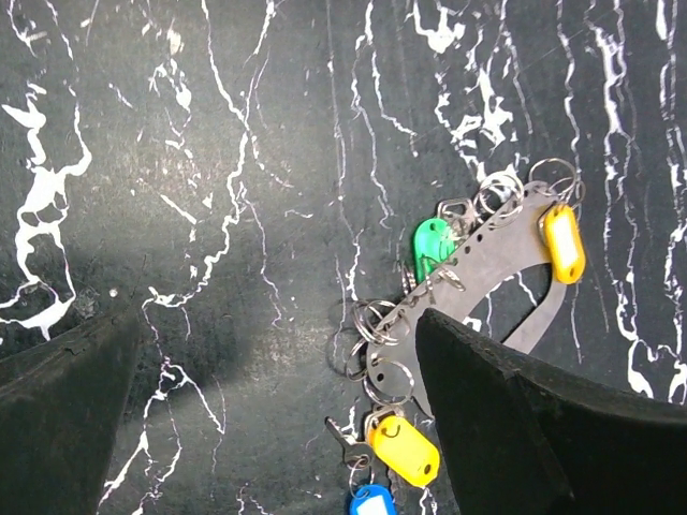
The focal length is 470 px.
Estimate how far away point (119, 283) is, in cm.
17.9
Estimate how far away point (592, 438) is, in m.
0.065
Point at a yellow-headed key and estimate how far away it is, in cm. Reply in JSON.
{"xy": [404, 450], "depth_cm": 22.5}
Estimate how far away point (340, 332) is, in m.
0.216
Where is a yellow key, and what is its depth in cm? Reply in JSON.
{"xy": [558, 220], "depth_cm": 25.2}
